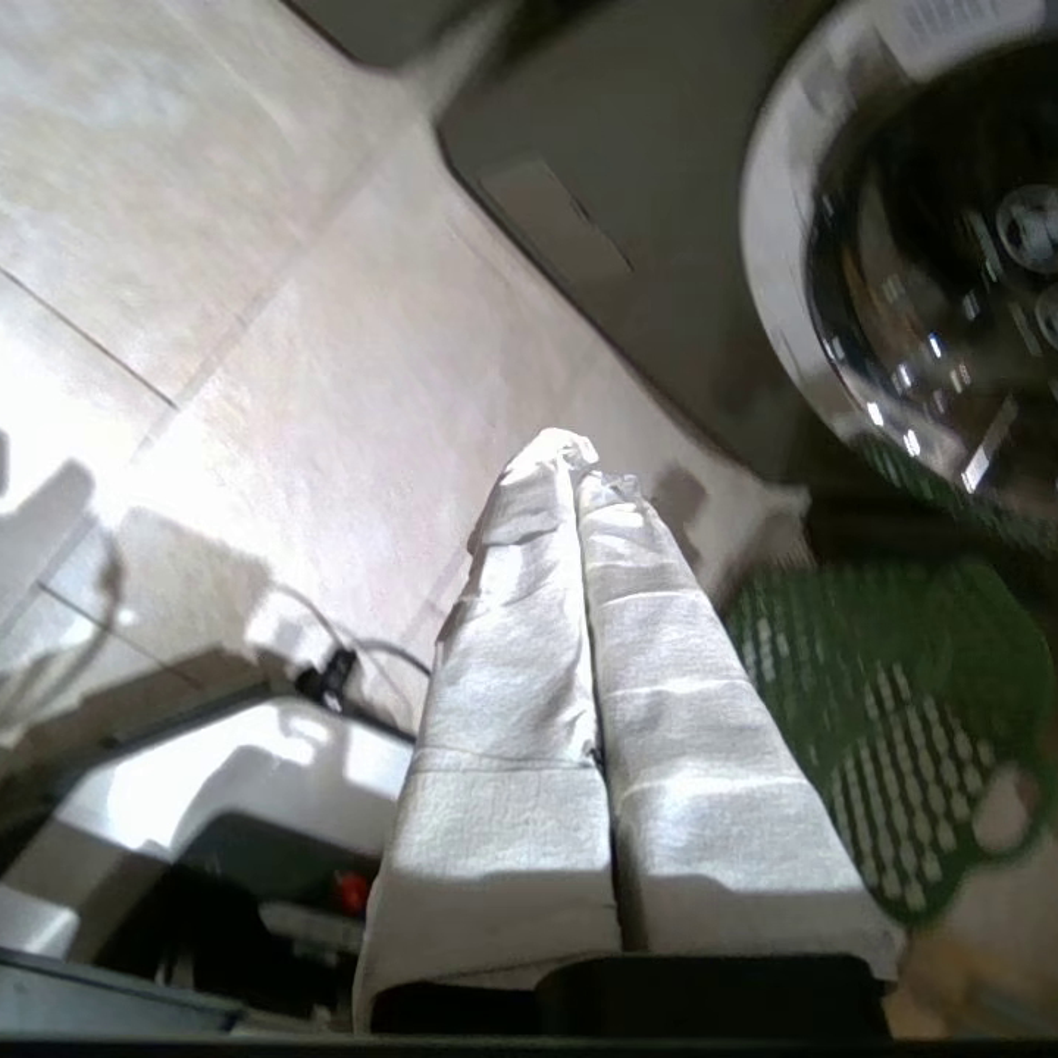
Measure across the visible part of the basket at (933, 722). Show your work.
True span ≈ 38.4 cm
Edges: (845, 564), (1010, 859)
Span in the image = √((1010 - 845)² + (859 - 564)²) = 338 px
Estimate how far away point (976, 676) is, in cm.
120.0
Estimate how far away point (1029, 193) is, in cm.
67.8
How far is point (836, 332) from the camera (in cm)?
88.1
